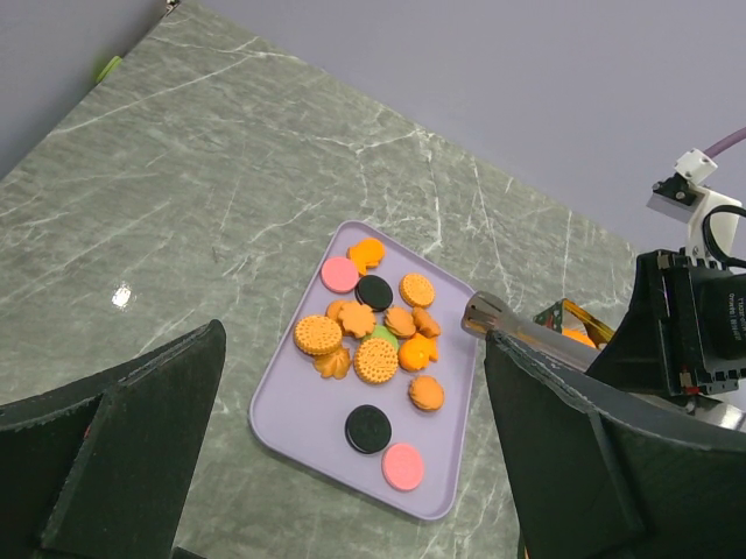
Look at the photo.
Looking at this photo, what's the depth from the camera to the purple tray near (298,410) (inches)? Its depth is about 16.9in.
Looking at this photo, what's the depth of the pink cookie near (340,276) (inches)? Its depth is about 20.8in.
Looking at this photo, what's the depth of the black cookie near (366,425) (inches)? Its depth is about 17.3in.
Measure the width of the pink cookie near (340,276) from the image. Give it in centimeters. Maybe 4.4cm.
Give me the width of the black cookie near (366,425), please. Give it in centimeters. 4.7cm or so.
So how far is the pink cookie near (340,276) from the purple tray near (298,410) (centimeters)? I'd say 16.4cm.
